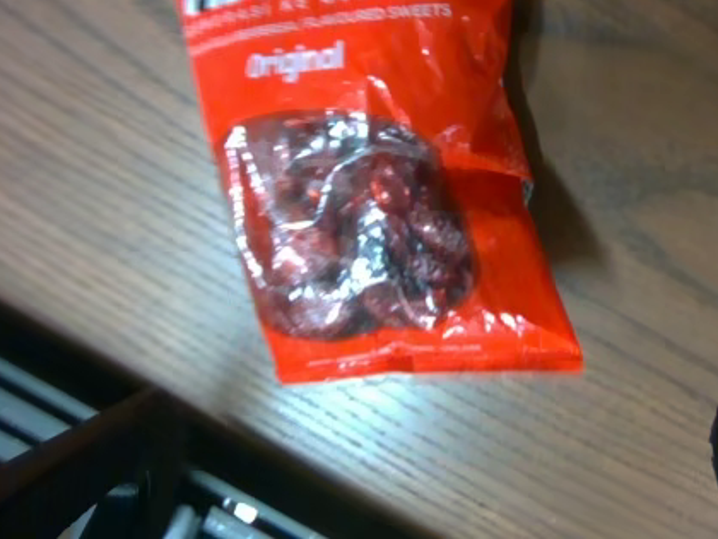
1. How far would my fingertips travel in a straight line to get to the dark snack seen at (361,248), in cm?
7.7
